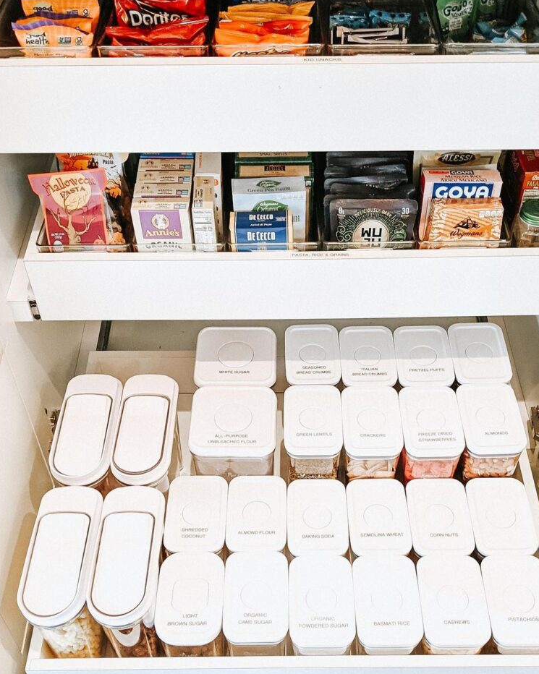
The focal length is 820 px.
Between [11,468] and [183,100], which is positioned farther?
[11,468]

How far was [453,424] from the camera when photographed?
156 centimetres

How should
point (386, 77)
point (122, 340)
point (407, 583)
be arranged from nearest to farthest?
point (386, 77) → point (407, 583) → point (122, 340)

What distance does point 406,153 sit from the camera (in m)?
1.49

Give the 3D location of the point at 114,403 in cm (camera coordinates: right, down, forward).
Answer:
(-30, 13, 161)

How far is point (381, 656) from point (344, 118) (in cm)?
88

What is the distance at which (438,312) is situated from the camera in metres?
1.48

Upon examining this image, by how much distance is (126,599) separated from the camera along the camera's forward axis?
1353 mm

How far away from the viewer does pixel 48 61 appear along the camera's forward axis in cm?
118

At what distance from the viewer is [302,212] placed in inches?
56.8

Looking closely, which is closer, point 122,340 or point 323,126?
point 323,126

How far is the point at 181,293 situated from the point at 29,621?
0.61m

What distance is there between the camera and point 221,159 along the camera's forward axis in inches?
58.3

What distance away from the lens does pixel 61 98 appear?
3.98 ft

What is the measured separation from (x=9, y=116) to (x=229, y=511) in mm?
775

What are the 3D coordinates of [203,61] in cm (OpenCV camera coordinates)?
(-9, -40, 118)

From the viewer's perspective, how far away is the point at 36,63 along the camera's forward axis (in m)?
1.18

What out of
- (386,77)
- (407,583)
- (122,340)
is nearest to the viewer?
(386,77)

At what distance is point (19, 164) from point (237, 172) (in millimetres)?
393

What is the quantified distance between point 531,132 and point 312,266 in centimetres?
41

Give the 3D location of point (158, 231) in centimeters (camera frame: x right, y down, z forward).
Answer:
(-19, -18, 140)

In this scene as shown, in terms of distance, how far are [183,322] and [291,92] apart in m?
0.86
